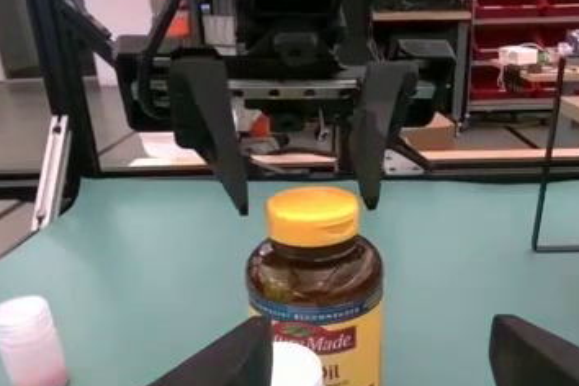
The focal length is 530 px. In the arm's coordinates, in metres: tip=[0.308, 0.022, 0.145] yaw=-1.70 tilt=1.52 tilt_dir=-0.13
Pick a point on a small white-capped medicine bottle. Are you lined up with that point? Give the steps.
Small white-capped medicine bottle: at (23, 323)
Spot straight below the gripper: below the picture
Gap right in the picture: about -0.200 m
Gap up in the picture: about 0.179 m
Picture right, in the arm's axes = (cos(yaw), sin(yaw)) = (cos(-1.70), sin(-1.70)) = (-0.129, -0.992)
Picture up, in the arm's axes = (-sin(yaw), cos(yaw)) = (0.992, -0.129)
Move = gap right * picture right + gap up * picture up = -0.200 * (-0.129, -0.992) + 0.179 * (0.992, -0.129) = (0.203, 0.175) m
Goal = tip + move = (0.308, 0.022) + (0.203, 0.175) = (0.511, 0.197) m
Length of the move = sqrt(0.203^2 + 0.175^2) = 0.268 m
Lined up (within 0.02 m)? 0.268 >= 0.02, so no
